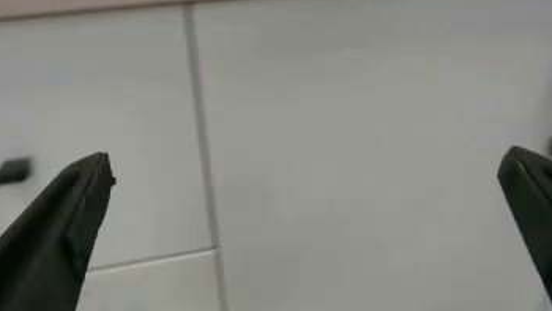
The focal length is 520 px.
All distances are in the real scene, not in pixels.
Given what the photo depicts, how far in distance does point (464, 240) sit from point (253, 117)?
27.9cm

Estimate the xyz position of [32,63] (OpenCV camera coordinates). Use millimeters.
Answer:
(-183, -68, 387)

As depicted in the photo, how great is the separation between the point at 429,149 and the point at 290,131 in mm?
142

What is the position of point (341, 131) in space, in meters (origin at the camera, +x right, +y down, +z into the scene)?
(0.058, -0.021, 0.466)

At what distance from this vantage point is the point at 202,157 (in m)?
0.447

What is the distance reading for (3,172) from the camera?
401mm

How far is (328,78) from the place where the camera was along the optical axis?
0.442 meters

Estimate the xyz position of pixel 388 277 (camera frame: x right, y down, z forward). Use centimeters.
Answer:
(12.0, 13.1, 54.4)

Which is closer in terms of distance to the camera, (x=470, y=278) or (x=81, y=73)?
(x=81, y=73)

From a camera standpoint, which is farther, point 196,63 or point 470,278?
point 470,278

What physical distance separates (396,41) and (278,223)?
0.194 metres

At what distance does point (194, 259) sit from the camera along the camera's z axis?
48.1cm

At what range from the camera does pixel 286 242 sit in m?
0.497

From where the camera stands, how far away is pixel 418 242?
537mm

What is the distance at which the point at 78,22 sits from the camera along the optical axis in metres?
0.382

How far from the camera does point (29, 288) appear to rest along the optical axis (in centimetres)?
8.3

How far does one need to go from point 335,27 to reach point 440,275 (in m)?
0.304

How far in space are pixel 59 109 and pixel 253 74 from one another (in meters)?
0.156

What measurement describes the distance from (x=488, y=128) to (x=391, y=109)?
109 millimetres

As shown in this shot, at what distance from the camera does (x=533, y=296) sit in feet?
2.017
